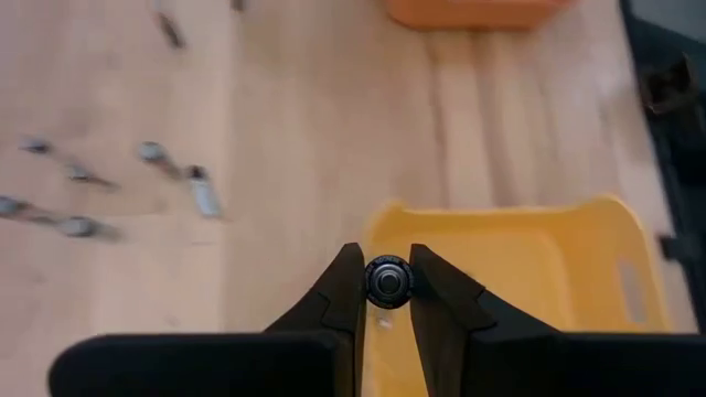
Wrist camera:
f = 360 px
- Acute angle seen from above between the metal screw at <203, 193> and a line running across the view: 66°
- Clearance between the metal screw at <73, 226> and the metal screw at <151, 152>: 51 millimeters
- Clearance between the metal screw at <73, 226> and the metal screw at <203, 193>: 63 millimeters
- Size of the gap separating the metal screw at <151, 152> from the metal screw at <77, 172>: 35 millimeters
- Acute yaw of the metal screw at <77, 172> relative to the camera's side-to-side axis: 28°
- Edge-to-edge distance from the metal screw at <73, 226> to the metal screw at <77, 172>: 27 millimeters
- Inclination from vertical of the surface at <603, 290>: 13°
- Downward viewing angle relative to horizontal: 74°
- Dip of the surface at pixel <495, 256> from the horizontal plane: 0°
